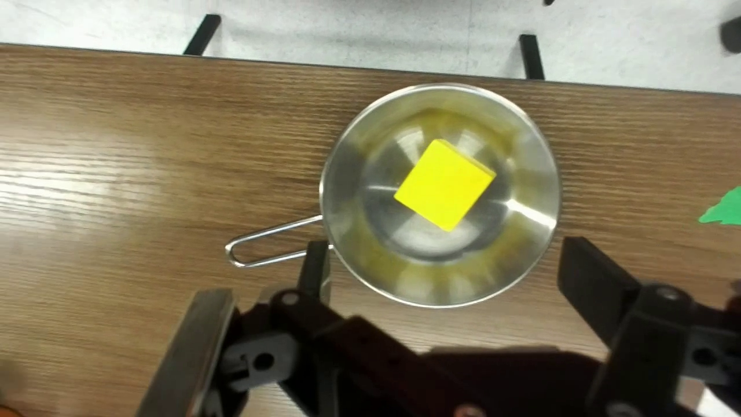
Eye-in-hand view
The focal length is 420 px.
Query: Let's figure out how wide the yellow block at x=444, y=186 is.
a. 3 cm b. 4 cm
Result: b.
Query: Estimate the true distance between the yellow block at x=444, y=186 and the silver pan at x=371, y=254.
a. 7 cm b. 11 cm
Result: a.
